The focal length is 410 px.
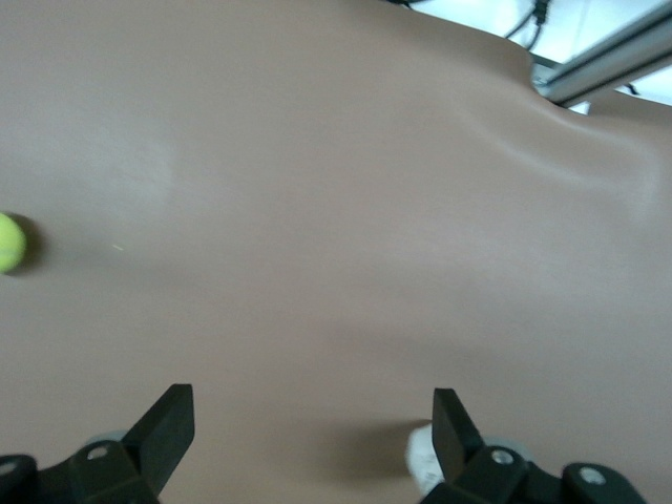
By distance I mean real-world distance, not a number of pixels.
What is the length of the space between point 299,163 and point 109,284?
0.26m

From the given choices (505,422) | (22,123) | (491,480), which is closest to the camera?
(491,480)

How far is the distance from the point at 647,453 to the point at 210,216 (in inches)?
25.70

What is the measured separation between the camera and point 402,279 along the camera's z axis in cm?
49.5

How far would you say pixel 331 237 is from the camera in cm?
48.2

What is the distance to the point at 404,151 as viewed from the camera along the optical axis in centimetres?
48.4

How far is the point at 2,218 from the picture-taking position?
409mm

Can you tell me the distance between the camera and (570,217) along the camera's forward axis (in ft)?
1.68

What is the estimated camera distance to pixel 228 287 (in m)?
0.47

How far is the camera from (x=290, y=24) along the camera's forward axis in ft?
1.51

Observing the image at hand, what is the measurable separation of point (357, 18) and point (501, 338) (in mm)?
424

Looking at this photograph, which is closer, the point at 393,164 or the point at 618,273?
the point at 393,164

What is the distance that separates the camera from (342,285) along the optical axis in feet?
1.60

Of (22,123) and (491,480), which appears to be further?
(22,123)

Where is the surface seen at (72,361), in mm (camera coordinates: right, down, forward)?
(-304, 120, 461)

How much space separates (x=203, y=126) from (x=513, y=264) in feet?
1.34

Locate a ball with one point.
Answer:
(8, 242)

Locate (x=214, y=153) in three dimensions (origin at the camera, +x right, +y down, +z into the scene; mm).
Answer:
(-141, -117, 461)
